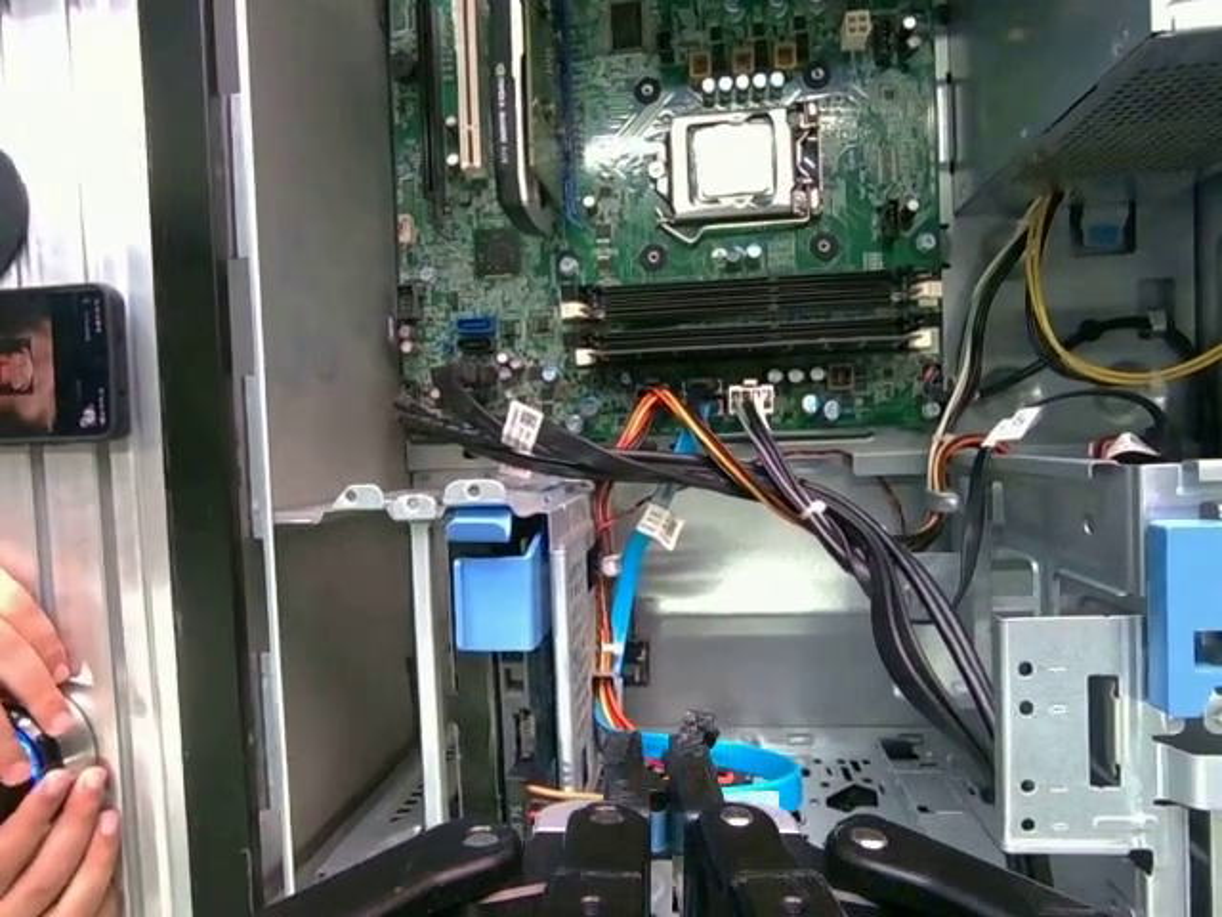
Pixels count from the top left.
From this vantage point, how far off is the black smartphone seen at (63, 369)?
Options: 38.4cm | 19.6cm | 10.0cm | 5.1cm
38.4cm
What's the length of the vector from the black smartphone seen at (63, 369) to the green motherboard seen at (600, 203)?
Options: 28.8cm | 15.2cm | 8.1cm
28.8cm
